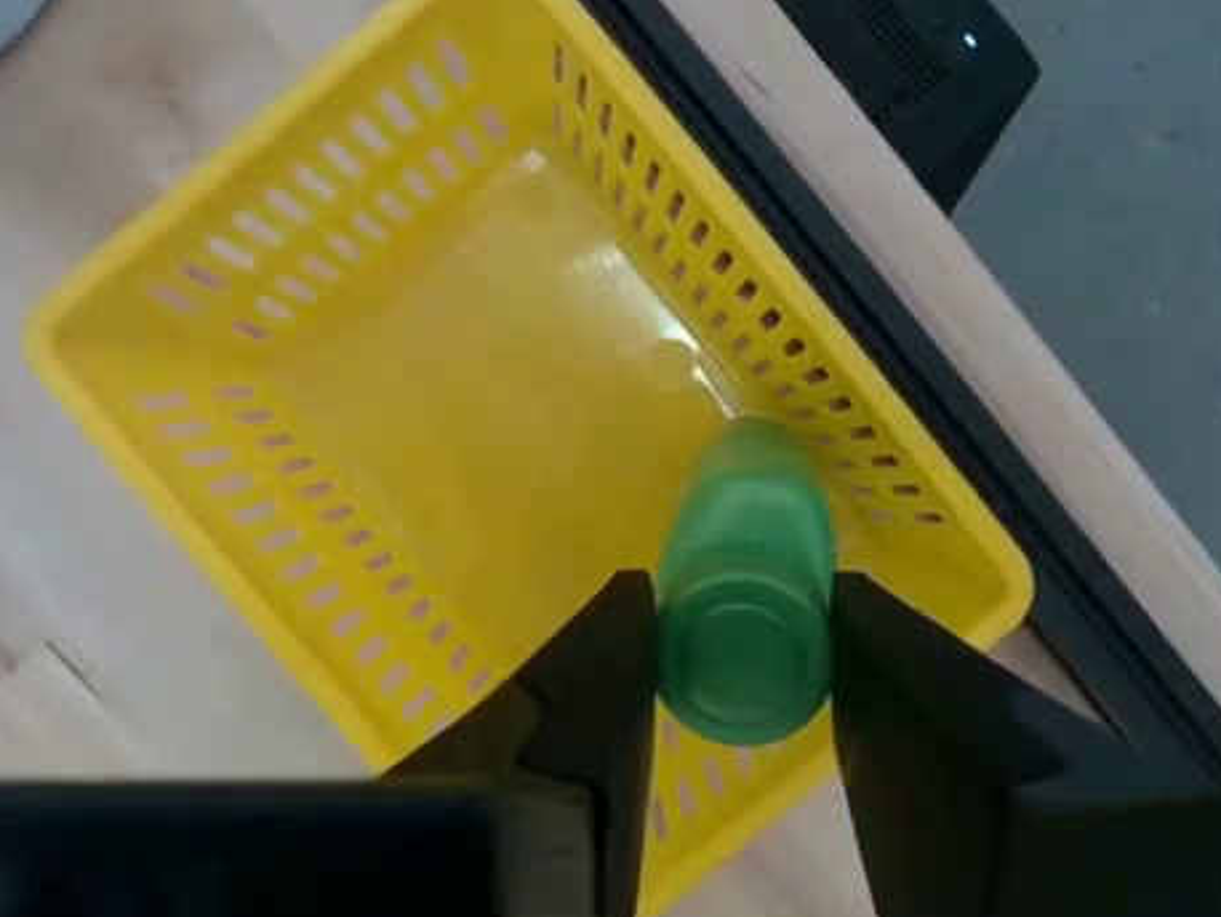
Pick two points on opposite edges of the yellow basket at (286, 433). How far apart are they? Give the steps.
Physical span: about 11.4 cm
Edge pixels: (286, 662), (780, 247)
Span in the image = sqrt((780 - 286)^2 + (662 - 247)^2) = 645 px
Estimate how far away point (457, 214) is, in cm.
20.1
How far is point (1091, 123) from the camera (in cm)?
102.8
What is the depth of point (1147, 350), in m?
1.050
